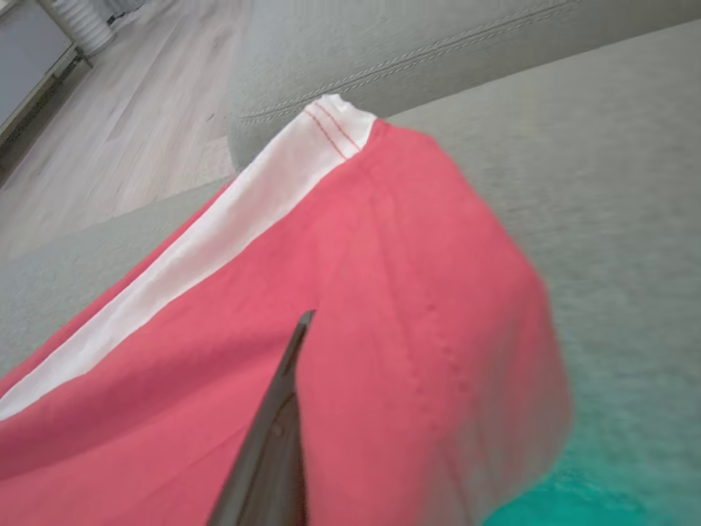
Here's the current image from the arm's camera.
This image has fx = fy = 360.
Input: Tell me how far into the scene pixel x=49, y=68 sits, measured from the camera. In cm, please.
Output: 194.2
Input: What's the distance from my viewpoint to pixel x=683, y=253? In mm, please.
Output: 102
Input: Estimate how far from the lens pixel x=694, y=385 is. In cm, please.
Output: 8.2
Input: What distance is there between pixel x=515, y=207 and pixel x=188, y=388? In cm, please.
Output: 12.8
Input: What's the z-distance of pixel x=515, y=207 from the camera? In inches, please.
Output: 5.1
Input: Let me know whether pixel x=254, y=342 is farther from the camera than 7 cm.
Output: Yes.
